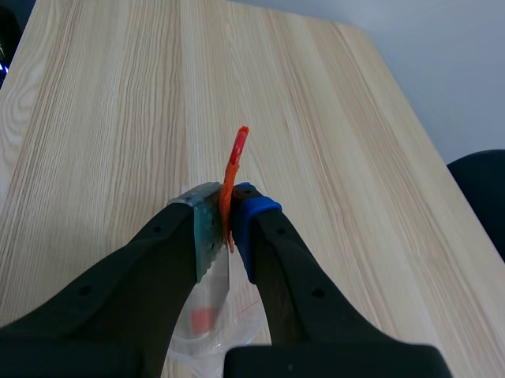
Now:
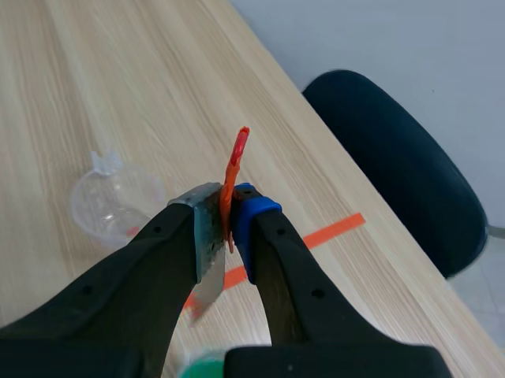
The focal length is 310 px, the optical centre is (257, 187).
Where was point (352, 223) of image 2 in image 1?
out of view
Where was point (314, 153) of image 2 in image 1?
[459, 253]
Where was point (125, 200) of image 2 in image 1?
hidden
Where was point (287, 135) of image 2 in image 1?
[424, 218]
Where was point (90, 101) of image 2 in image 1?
[193, 114]
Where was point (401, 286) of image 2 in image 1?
out of view
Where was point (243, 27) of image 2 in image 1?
[381, 69]
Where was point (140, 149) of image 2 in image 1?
hidden
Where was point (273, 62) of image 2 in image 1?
[413, 117]
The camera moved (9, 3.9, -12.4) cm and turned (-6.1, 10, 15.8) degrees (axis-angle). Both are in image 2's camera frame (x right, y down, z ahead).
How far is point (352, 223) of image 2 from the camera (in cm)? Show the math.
Match in image 1: out of view, so can't triangulate
Depth by eye ~ 49.0 cm
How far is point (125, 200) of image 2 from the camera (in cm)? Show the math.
Match in image 1: hidden, so can't triangulate
Depth by eye ~ 41.4 cm
